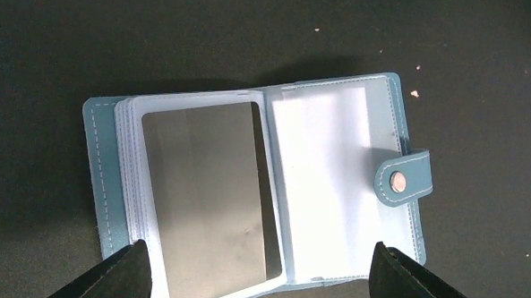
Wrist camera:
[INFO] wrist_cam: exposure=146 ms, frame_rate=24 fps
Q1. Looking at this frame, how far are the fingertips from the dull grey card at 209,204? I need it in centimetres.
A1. 6.8

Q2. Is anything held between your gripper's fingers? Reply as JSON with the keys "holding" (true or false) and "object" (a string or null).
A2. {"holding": false, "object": null}

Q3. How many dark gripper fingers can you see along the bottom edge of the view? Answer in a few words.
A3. Two fingers

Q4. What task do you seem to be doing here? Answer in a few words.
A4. Handling an open card holder

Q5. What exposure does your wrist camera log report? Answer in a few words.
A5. 146 ms

